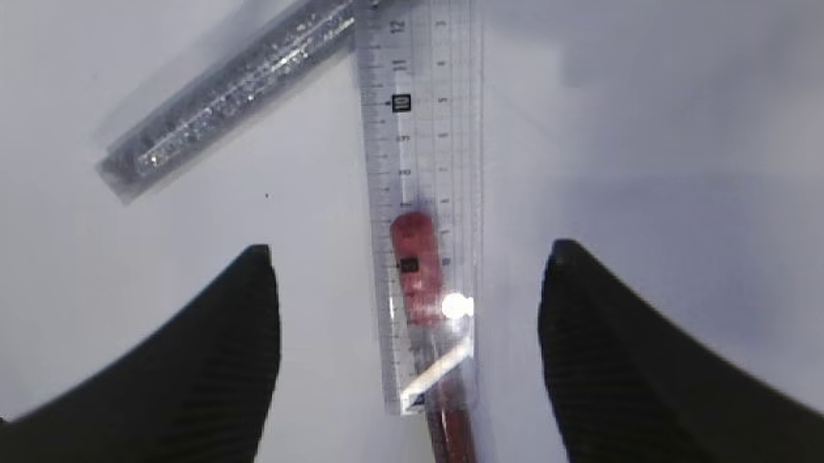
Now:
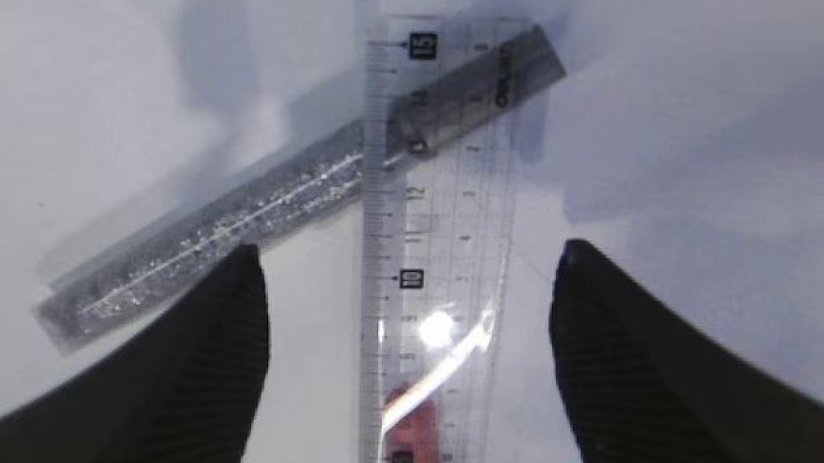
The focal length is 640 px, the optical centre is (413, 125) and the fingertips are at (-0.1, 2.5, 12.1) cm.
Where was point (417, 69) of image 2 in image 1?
out of view
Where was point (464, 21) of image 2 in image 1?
out of view
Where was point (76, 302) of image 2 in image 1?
[133, 152]
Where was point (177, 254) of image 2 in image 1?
[212, 100]
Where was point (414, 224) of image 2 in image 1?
[399, 54]
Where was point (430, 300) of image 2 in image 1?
[419, 120]
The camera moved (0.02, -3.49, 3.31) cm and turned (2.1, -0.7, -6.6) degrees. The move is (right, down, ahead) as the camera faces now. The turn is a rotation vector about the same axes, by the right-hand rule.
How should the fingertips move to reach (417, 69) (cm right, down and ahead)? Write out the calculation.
Same point in image 1: out of view, so can't triangulate
Estimated depth ≈ 12.7 cm
Right of the camera = (x − centre x) × depth / focal length = (417 − 413) × 12.7 / 640 = 0.1 cm
Down from the camera = (y − centre y) × depth / focal length = (69 − 125) × 12.7 / 640 = -1.1 cm
From the fingertips = (right, down, depth) − fingertips = (0.1, -1.1, 12.7) − (-0.1, 2.5, 12.1) = (0.2, -3.6, 0.6) cm
If I closed now, would that point be between the fingertips? no
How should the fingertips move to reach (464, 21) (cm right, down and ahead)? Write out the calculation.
Same point in image 1: out of view, so can't triangulate
Estimated depth ≈ 12.6 cm
Right of the camera = (x − centre x) × depth / focal length = (464 − 413) × 12.6 / 640 = 1.0 cm
Down from the camera = (y − centre y) × depth / focal length = (21 − 125) × 12.6 / 640 = -2.0 cm
From the fingertips = (right, down, depth) − fingertips = (1.0, -2.0, 12.6) − (-0.1, 2.5, 12.1) = (1.1, -4.5, 0.5) cm
If I closed now, would that point be between the fingertips? no
